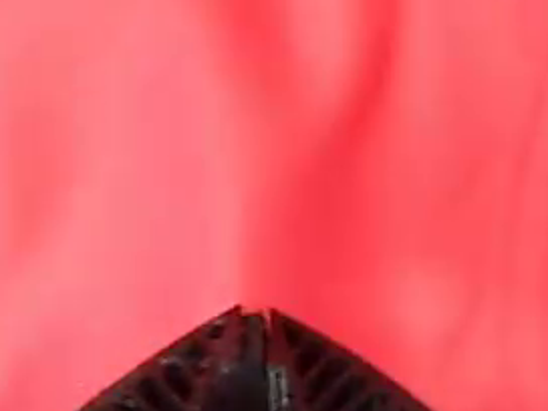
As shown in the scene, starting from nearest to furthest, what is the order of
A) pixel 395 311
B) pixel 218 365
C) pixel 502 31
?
1. pixel 218 365
2. pixel 502 31
3. pixel 395 311

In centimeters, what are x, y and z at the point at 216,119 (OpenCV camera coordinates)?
(-1.0, -1.5, 15.7)

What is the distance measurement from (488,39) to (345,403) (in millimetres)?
68

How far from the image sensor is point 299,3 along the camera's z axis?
5.89 inches

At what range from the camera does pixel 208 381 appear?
0.116m

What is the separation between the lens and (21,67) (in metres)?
0.157

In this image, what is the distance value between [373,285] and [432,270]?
0.011 m

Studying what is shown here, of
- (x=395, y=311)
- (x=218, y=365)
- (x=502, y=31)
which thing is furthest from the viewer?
(x=395, y=311)

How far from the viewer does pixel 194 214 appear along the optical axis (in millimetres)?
164

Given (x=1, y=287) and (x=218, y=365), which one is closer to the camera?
(x=218, y=365)

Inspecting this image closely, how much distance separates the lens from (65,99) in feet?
0.519

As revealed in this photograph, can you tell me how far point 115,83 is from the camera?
156mm

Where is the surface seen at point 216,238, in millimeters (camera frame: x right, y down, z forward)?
(-10, 6, 165)

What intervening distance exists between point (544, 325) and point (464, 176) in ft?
0.110

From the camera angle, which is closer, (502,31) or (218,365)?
(218,365)

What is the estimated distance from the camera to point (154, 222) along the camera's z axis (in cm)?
16.5

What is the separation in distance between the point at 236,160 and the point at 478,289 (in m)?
0.050

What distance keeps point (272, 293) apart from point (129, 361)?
33 millimetres

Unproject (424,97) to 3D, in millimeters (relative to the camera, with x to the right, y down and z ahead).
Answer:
(25, -18, 154)

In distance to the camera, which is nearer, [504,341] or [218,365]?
[218,365]

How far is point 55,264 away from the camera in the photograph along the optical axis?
0.559ft

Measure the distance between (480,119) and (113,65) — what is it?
6.3 cm

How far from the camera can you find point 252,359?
0.409 ft
